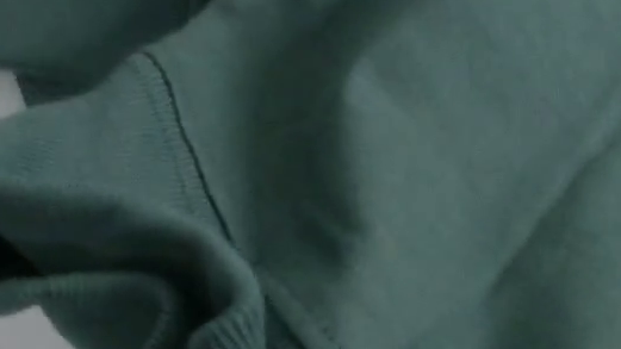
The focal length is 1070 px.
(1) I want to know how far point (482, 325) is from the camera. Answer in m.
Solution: Looks like 0.199 m.
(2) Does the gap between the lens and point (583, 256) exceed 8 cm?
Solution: Yes.
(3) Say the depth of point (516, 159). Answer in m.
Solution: Around 0.196 m.
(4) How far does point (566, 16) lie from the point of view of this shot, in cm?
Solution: It's about 19.4 cm away.
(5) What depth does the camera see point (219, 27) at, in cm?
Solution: About 19.3 cm from the camera.
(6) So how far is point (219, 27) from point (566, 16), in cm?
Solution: Best guess: 6.1 cm.
